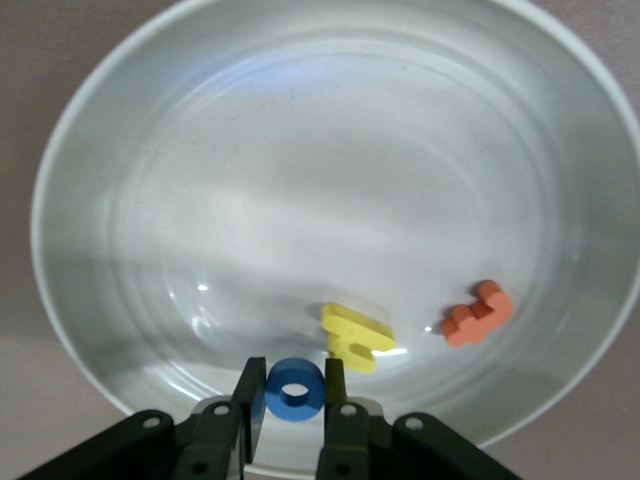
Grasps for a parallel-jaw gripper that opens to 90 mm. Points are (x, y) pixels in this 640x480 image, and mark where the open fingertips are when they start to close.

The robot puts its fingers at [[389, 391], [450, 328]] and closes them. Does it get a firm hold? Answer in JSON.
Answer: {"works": false, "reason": "misses"}

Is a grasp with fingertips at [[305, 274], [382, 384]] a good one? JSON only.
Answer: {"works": true}

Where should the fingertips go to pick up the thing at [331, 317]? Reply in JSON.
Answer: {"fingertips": [[324, 368], [377, 297]]}

